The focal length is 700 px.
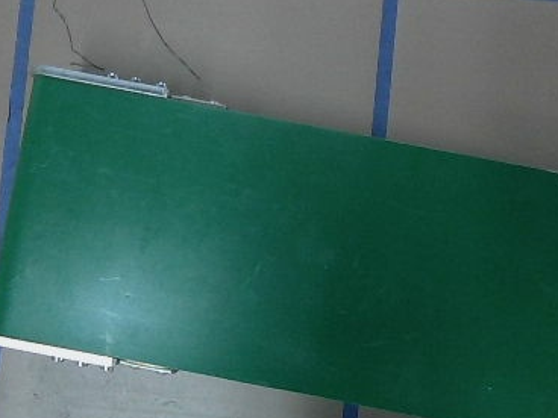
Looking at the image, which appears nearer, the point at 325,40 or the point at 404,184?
the point at 404,184

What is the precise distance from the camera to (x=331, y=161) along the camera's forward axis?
1.330ft

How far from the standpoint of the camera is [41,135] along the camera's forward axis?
0.401 m

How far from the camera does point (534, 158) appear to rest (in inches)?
18.67

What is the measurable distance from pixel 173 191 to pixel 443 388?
189 mm

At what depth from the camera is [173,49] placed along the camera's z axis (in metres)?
0.478

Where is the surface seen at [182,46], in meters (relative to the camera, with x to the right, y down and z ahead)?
(-0.065, -0.109, 0.479)

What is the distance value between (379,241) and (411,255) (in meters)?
0.020

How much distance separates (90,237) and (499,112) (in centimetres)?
27.8

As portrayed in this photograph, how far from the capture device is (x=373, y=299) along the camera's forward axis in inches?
15.61

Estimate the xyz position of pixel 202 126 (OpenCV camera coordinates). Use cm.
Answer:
(-4.4, -4.7, 40.5)

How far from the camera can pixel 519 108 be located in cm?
47.7

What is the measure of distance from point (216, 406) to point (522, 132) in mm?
273

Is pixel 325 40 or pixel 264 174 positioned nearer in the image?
pixel 264 174

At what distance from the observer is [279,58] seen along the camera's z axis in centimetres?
47.8

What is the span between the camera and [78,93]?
403mm

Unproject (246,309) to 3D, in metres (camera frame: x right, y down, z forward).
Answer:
(-0.018, 0.057, 0.393)

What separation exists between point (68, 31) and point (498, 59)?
28.8 centimetres

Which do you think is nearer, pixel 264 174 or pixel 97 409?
pixel 264 174

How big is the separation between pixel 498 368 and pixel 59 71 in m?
0.300

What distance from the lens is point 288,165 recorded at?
0.405m
